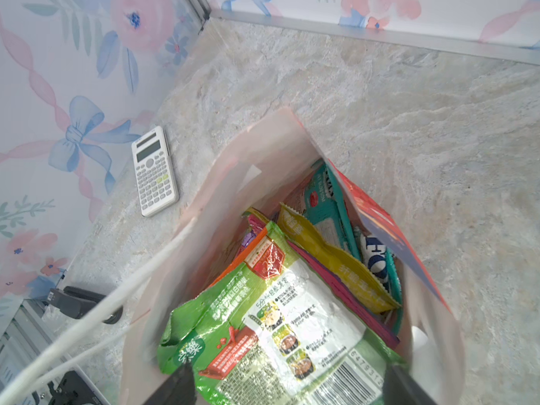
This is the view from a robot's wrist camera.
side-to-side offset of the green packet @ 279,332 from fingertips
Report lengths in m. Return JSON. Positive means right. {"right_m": -0.005}
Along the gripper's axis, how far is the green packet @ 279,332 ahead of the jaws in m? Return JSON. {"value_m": 0.067}
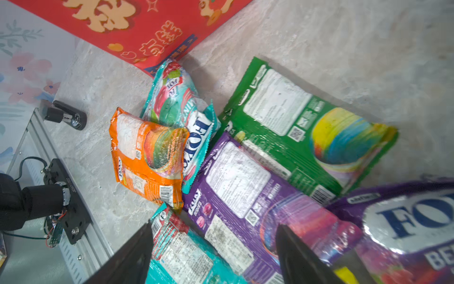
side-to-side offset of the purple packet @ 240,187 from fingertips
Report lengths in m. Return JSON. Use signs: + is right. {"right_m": 0.030}
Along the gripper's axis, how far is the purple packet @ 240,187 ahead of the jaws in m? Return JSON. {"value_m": 0.074}
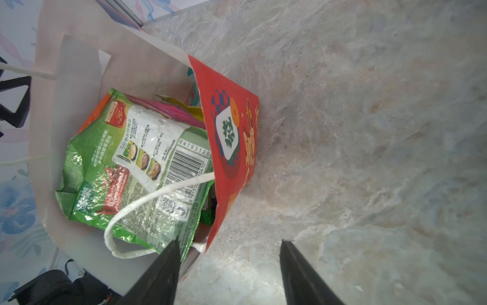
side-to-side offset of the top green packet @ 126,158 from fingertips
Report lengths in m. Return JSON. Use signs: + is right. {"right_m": -0.095}
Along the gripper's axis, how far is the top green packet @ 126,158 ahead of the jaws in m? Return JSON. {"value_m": 0.079}
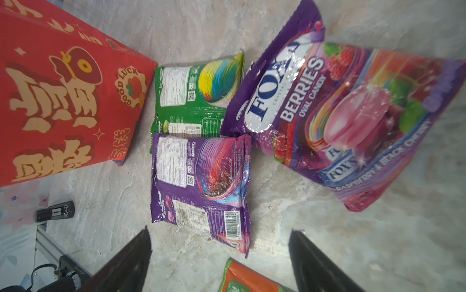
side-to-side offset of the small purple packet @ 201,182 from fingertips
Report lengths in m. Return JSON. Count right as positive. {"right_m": -0.020}
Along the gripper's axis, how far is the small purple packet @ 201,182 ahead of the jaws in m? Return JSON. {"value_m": 0.091}
